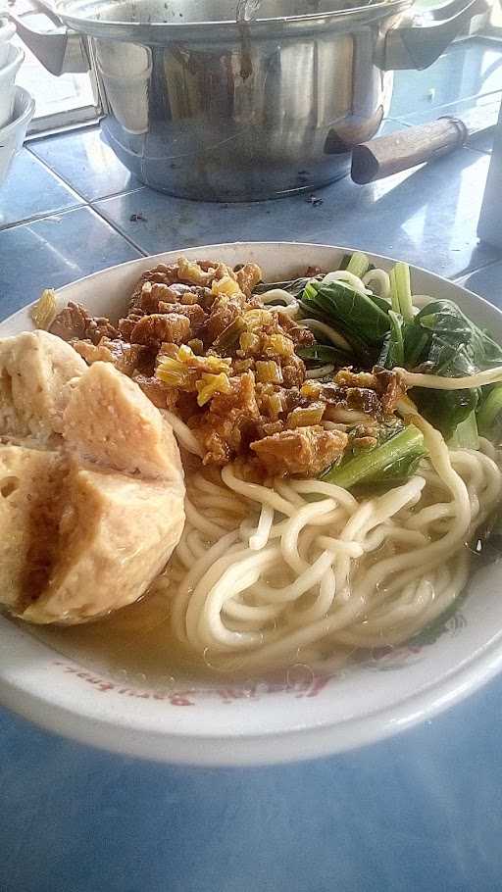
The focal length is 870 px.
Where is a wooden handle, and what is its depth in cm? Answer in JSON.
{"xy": [406, 149], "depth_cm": 64.5}
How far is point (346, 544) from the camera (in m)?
0.403
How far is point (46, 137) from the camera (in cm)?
77.6
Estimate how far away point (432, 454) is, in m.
0.419
